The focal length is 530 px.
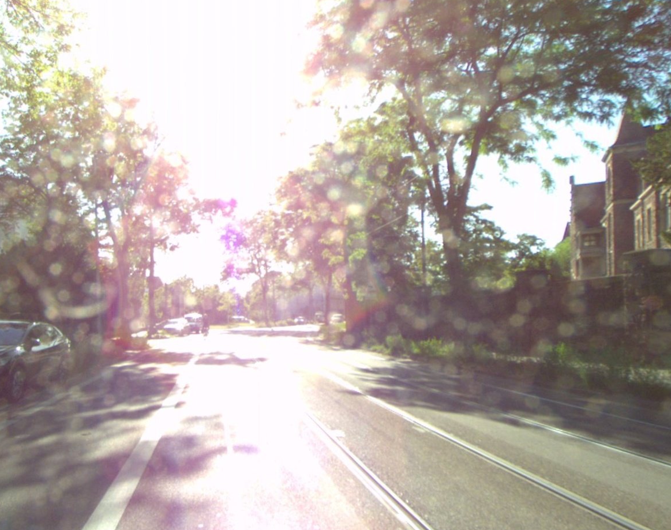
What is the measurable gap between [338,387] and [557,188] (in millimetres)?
11278

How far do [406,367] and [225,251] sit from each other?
2256 inches

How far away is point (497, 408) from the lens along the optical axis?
9.77 metres

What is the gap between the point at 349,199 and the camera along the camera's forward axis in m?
25.6

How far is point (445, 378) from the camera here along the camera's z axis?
1392 cm

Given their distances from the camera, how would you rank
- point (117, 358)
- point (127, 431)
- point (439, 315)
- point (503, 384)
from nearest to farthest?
point (127, 431) → point (503, 384) → point (117, 358) → point (439, 315)

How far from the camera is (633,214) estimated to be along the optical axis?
6220 cm

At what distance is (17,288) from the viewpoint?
2406cm

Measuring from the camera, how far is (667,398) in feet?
30.7

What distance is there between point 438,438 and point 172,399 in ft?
18.5

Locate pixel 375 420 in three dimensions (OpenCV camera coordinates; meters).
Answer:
(0.55, 2.46, 8.28)

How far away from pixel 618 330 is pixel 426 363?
17.2ft

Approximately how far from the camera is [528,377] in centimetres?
1234

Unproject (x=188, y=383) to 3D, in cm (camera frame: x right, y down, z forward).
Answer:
(-382, 301, 1275)

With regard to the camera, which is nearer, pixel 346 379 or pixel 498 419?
pixel 498 419

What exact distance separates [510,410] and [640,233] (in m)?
53.9

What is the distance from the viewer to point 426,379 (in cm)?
1364

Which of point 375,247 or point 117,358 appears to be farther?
point 375,247

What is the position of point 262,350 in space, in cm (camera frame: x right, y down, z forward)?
(-360, 401, 2415)

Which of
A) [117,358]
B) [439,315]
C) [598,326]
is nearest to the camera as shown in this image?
[598,326]

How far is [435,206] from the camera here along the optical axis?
1574 centimetres

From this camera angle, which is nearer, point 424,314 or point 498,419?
point 498,419

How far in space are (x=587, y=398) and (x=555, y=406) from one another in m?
0.74
